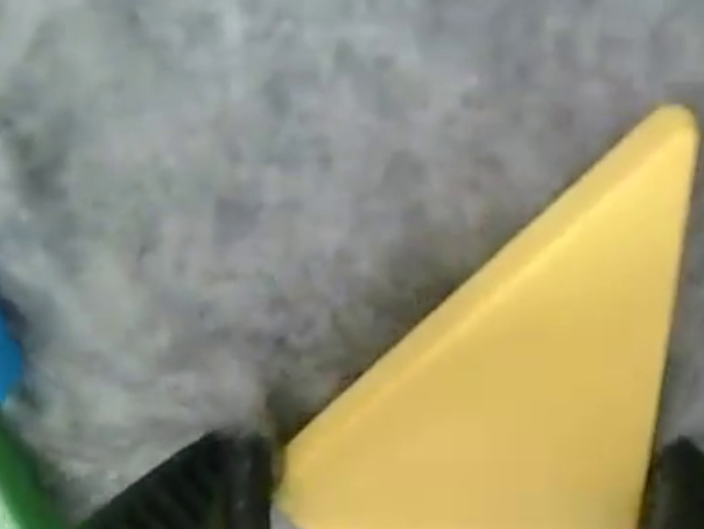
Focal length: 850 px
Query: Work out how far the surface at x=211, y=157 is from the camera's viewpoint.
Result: Roughly 0.098 m
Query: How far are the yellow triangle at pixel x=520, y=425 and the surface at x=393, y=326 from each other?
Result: Roughly 0.020 m
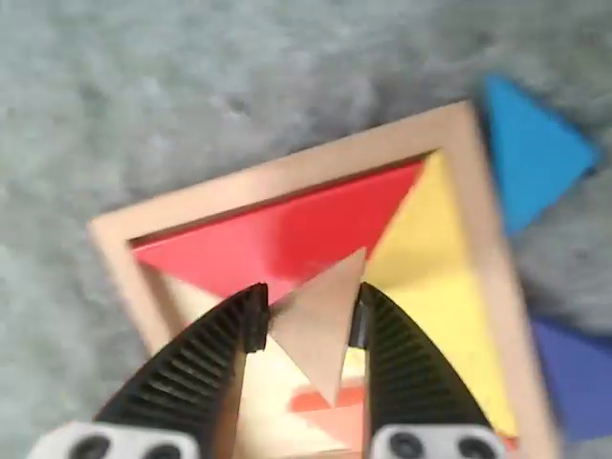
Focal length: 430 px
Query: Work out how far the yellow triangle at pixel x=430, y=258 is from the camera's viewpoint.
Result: Roughly 0.126 m
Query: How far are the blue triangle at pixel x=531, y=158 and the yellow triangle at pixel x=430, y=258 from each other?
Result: Roughly 0.037 m
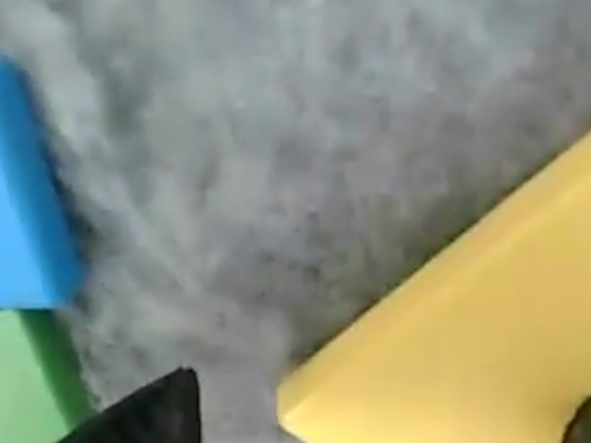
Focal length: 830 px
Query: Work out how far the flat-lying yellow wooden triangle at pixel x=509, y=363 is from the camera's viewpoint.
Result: Roughly 0.115 m
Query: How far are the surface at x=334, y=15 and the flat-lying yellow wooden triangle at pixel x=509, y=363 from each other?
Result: Roughly 0.052 m
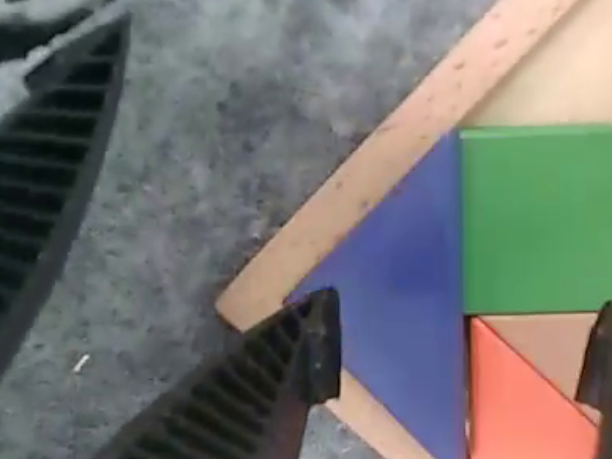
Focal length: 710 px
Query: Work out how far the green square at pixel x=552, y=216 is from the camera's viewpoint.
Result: Roughly 0.133 m
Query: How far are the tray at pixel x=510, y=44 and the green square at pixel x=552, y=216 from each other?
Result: Roughly 0.033 m
